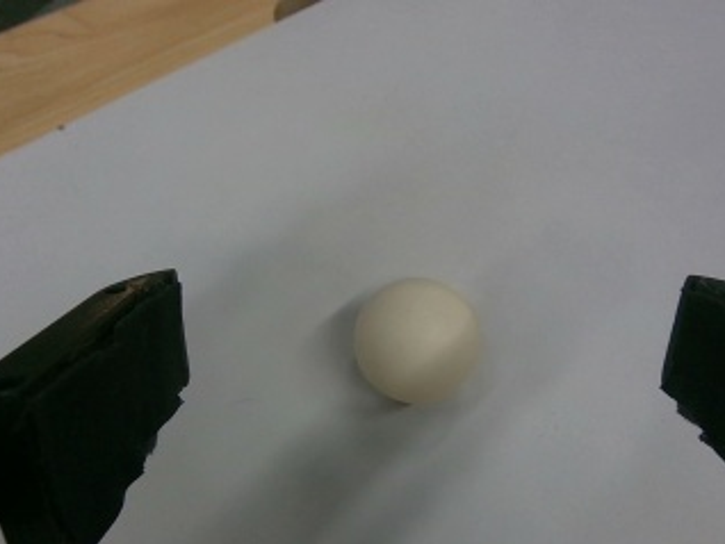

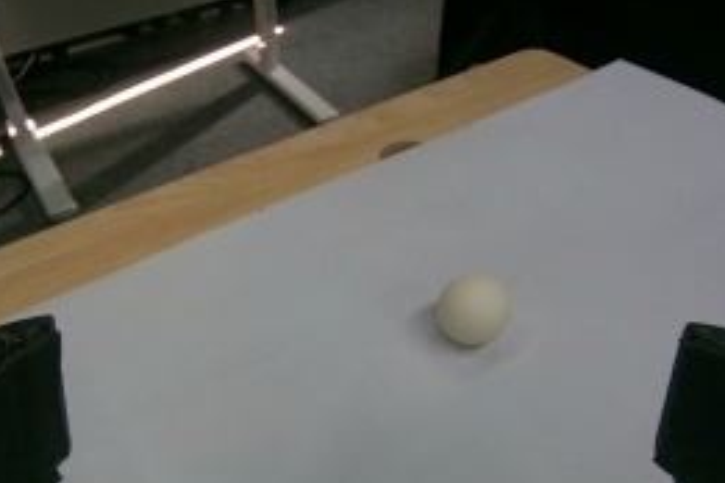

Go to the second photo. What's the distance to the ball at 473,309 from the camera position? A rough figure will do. Depth: 33 cm.
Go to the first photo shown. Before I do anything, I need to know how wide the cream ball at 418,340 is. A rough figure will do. Around 4 cm, I'd say.
